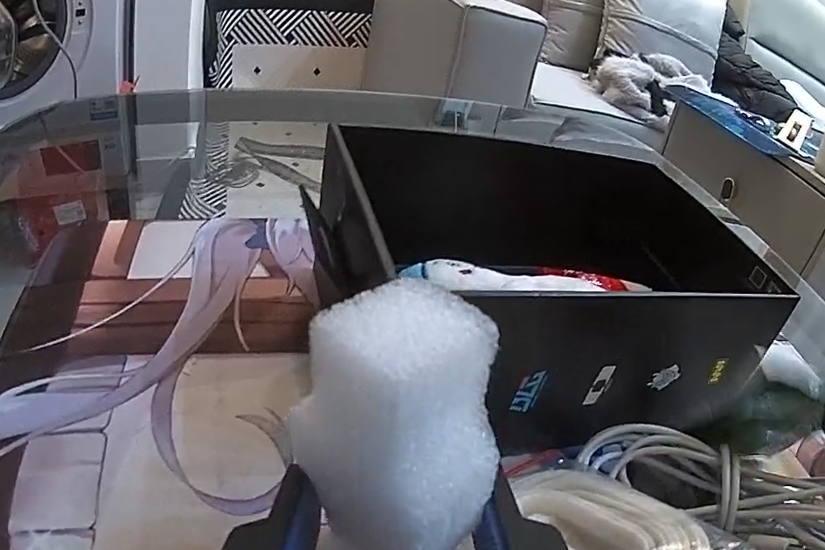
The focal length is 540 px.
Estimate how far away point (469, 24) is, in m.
0.880
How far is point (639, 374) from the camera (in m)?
0.176
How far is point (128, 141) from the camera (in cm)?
35.8
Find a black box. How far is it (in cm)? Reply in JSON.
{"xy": [582, 364], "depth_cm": 16.4}
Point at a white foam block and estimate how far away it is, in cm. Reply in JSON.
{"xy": [392, 439], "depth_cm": 8.6}
